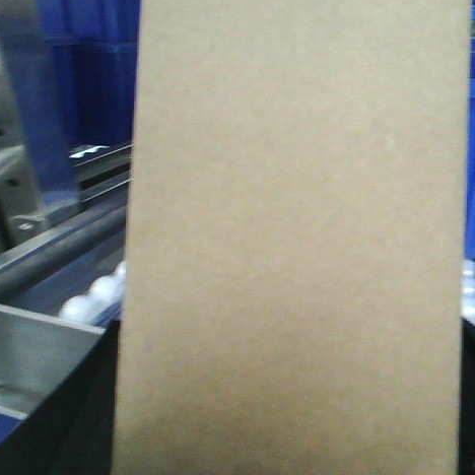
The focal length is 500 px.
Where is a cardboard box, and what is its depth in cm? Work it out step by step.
Location: (296, 231)
Endpoints: (127, 226), (463, 236)
Apparent size = √((463 - 127)² + (236 - 226)²) = 336 px
Physical size ≈ 5.7 cm
Depth = focal length × physical size / apparent size = 500 × 5.7 / 336 = 8.5 cm
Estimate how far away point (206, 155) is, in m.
0.086
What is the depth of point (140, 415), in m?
0.084
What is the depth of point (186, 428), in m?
0.083
